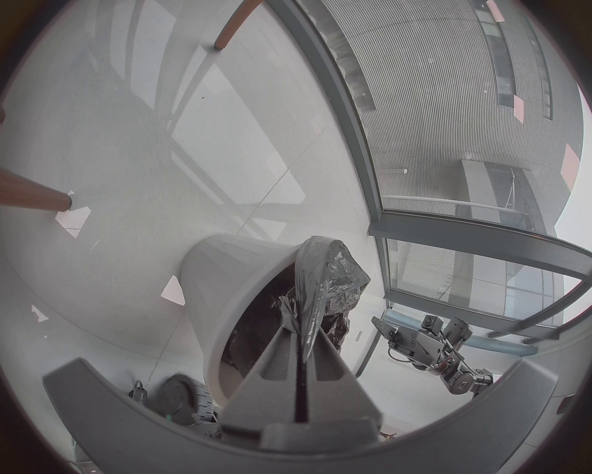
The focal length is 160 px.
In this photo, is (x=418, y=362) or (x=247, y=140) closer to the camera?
(x=418, y=362)

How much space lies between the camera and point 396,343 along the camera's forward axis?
0.250 metres

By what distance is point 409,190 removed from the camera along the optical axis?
2.302 ft

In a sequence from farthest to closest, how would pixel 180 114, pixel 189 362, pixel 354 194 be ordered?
pixel 354 194, pixel 189 362, pixel 180 114

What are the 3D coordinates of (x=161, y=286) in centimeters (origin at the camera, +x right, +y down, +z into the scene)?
(-23.5, 8.5, 22.0)

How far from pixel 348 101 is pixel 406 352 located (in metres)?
0.805

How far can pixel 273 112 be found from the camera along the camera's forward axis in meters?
0.325

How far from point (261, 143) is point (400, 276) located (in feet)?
5.346

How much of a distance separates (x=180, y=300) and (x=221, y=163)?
269mm

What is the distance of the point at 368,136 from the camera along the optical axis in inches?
23.98

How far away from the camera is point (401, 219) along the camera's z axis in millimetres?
780

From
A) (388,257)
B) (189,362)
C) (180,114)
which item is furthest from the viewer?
(388,257)

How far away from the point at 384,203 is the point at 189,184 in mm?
967

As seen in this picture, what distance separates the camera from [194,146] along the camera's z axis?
222mm

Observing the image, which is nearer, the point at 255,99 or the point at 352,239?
the point at 255,99

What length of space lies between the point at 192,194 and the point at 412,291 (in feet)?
6.707

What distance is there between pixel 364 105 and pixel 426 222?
63.1cm

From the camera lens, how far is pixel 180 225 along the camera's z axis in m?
0.233

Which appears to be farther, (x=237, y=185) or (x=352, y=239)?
(x=352, y=239)

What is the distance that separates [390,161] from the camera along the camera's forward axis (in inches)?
25.54

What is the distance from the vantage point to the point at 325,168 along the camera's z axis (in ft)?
1.730

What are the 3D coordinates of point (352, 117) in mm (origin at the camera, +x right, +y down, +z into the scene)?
(231, -492, 535)

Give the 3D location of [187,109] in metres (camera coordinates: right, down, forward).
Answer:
(-0.185, -0.221, 0.192)
